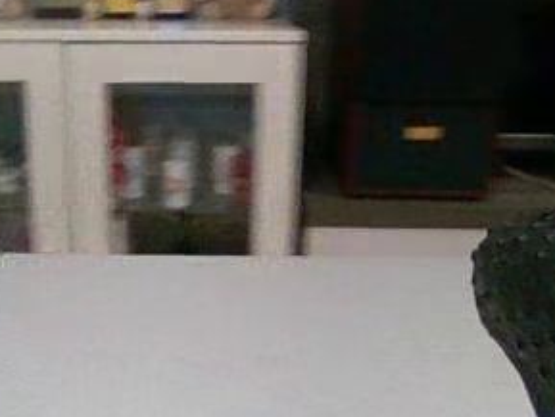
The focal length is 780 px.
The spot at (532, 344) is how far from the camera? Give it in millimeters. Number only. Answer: 99
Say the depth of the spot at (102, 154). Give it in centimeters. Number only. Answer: 111.3
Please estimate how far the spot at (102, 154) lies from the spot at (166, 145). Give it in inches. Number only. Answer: 3.8
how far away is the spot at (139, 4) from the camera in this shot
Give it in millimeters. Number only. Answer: 1245
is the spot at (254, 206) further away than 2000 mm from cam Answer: No.
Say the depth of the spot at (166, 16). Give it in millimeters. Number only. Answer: 1255
